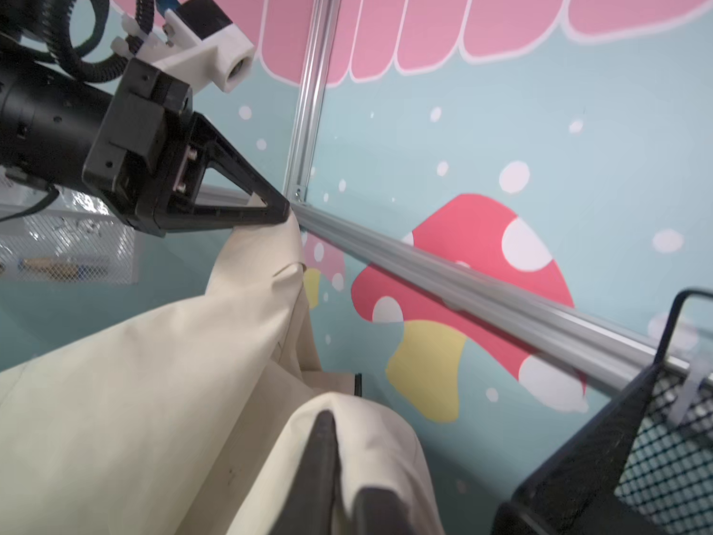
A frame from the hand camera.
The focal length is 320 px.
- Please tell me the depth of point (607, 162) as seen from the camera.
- It's 25.3 centimeters away.
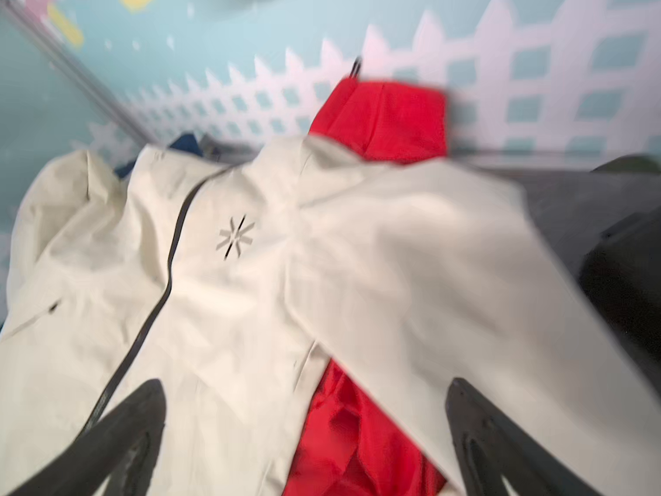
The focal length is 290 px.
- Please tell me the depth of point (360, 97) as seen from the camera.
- It's 36.0 centimeters away.
